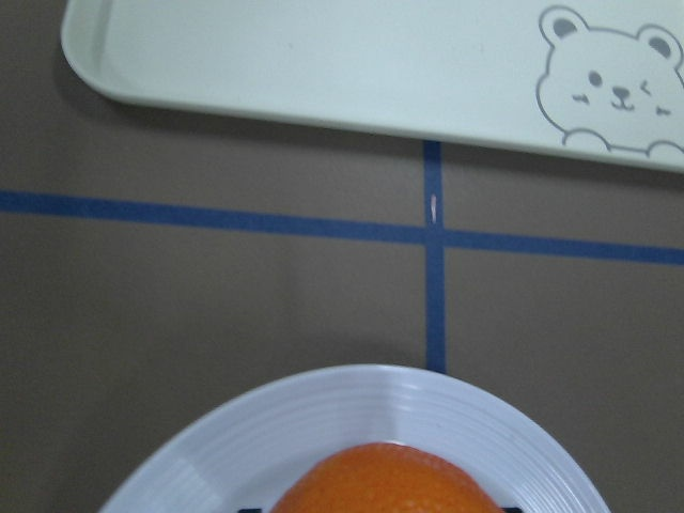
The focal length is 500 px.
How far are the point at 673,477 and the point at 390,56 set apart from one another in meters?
0.26

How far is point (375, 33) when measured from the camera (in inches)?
10.94

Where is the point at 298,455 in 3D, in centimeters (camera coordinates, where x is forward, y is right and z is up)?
(18.5, -1.6, -7.3)

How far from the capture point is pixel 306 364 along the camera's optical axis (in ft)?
0.73

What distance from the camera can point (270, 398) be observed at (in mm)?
183

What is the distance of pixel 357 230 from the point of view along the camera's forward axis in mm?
246

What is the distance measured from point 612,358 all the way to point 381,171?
0.504ft

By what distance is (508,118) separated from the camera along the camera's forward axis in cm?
27.9

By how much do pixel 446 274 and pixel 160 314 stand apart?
0.447 ft

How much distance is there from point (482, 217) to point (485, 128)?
0.168 feet

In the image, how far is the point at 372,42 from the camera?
0.28m

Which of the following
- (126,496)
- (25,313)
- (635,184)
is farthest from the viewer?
(635,184)

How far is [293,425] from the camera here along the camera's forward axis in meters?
0.18

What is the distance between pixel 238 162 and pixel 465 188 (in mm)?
118

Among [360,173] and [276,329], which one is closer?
[276,329]

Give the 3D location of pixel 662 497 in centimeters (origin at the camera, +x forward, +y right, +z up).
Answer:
(24.1, 15.6, -11.6)

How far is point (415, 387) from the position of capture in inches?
7.68

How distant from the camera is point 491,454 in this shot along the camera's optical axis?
198 millimetres

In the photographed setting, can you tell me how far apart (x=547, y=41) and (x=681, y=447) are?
0.24 m

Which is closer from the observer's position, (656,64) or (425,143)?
(425,143)

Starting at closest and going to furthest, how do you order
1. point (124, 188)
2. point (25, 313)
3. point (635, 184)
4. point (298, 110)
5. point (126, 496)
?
point (126, 496)
point (25, 313)
point (124, 188)
point (298, 110)
point (635, 184)

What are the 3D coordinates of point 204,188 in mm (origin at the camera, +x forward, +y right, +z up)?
(236, -66, 34)

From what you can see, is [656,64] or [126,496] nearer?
[126,496]
